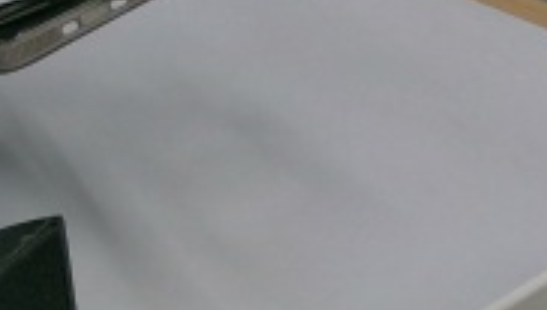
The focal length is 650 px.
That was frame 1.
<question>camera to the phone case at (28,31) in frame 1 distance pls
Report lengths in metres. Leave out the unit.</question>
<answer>0.223</answer>
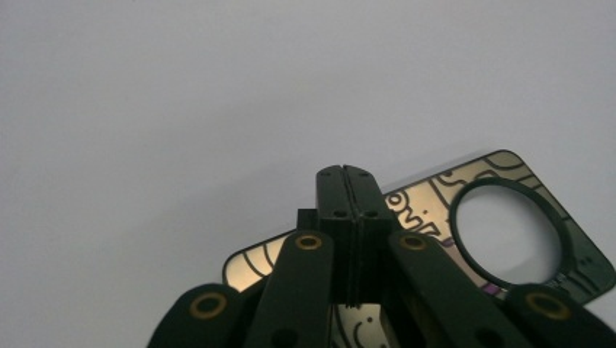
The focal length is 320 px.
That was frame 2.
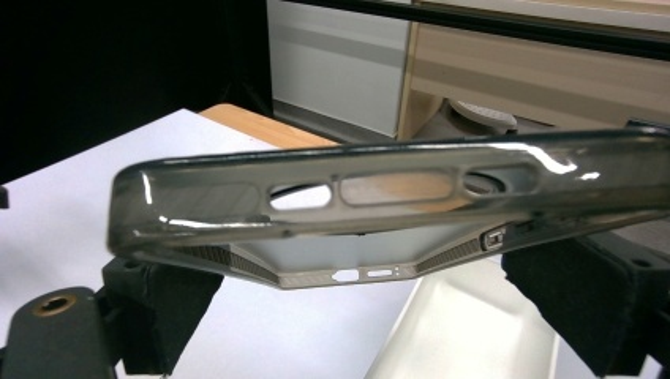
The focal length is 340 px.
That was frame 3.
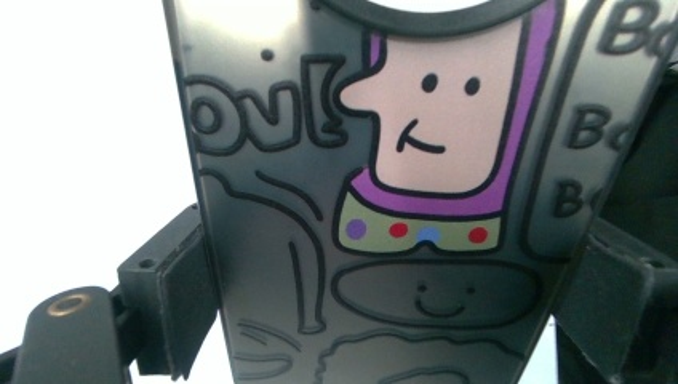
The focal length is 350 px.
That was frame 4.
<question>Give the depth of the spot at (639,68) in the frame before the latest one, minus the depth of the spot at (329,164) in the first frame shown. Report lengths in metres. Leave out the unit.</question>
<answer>0.632</answer>
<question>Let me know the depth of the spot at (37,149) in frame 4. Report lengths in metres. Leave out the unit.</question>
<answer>0.181</answer>
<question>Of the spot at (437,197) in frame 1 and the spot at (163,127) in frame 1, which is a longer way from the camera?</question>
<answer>spot at (163,127) in frame 1</answer>
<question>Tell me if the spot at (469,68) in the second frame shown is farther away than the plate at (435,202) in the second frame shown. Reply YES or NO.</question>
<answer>YES</answer>
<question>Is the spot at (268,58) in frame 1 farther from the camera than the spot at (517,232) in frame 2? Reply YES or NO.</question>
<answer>YES</answer>
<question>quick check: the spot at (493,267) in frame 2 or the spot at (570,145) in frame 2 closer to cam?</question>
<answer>spot at (493,267) in frame 2</answer>
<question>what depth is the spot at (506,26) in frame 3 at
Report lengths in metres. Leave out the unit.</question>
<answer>0.877</answer>
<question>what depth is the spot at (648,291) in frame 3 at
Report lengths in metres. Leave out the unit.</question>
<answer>0.063</answer>
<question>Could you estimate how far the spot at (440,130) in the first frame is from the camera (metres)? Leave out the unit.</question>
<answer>0.378</answer>
